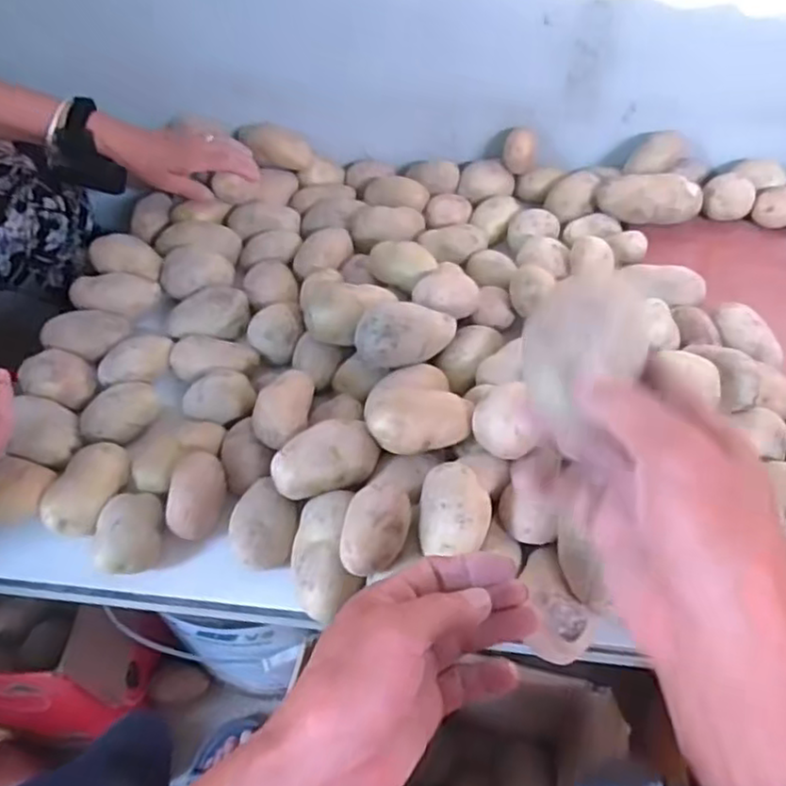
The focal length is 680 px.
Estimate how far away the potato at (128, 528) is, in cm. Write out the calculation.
Endpoints: (128, 492), (128, 574)
Physical size ≈ 6.4 cm
Size in the image = 574 - 492 = 82 px
Depth = focal length * physical size / size in the image = 680 * 6.4 / 82 = 53.1 cm
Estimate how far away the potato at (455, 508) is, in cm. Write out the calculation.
Endpoints: (455, 461), (455, 555)
Physical size ≈ 6.8 cm
Size in the image = 555 - 461 = 94 px
Depth = focal length * physical size / size in the image = 680 * 6.8 / 94 = 49.2 cm
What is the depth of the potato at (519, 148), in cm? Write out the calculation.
Endpoints: (519, 127), (519, 175)
Physical size ≈ 5.6 cm
Size in the image = 175 - 127 = 48 px
Depth = focal length * physical size / size in the image = 680 * 5.6 / 48 = 79.3 cm
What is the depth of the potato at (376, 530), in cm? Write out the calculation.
Endpoints: (370, 483), (369, 576)
Physical size ≈ 6.5 cm
Size in the image = sqrt((370 - 369)^2 + (576 - 483)^2) = 93 px
Depth = focal length * physical size / size in the image = 680 * 6.5 / 93 = 47.5 cm
